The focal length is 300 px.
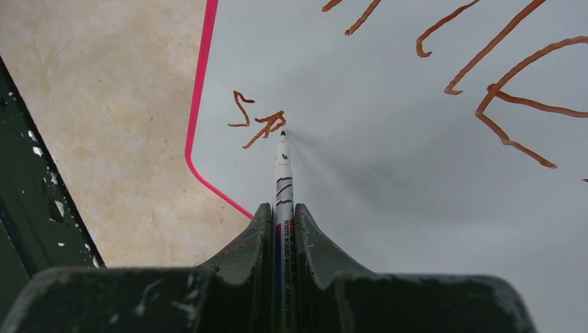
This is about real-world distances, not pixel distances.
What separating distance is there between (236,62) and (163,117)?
0.155 metres

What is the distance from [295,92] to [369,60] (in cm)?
4.5

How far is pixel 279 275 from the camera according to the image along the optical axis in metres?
0.102

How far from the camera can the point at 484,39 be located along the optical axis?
4.38 inches

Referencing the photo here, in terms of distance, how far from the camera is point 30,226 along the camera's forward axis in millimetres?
294

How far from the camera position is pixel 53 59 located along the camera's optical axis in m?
0.298

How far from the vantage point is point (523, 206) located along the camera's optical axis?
0.469 feet

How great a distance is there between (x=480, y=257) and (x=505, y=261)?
12 mm

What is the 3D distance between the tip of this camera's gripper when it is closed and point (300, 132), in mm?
54

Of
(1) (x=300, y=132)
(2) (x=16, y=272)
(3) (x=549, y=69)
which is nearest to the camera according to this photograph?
(3) (x=549, y=69)

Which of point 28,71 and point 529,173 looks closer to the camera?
point 529,173

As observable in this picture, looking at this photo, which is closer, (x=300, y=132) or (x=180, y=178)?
(x=300, y=132)

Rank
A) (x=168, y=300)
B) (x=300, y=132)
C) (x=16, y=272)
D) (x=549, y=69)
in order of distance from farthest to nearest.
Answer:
(x=16, y=272), (x=300, y=132), (x=549, y=69), (x=168, y=300)

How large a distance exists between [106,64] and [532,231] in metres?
0.366

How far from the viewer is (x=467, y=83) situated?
12.3 centimetres

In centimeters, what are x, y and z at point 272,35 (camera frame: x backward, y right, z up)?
(-15.1, -1.1, 6.7)

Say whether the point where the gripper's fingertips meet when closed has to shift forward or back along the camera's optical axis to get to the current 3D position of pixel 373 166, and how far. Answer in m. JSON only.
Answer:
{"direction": "forward", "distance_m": 0.022}

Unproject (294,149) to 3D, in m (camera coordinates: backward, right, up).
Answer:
(-0.193, 0.000, 0.012)

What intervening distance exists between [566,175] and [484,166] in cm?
3.0

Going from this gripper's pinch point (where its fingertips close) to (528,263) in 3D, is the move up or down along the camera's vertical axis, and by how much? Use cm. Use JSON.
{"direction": "down", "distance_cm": 3.1}

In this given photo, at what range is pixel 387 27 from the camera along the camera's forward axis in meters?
0.124

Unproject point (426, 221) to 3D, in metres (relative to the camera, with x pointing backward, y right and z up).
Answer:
(-0.176, 0.078, -0.031)

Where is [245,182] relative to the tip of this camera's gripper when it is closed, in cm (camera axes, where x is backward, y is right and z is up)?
(-8.9, -3.5, 1.0)

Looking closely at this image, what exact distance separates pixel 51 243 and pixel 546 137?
0.394 meters

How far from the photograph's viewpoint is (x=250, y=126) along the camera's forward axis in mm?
199

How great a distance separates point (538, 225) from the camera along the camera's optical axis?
0.145 metres

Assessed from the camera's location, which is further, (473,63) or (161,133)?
(161,133)
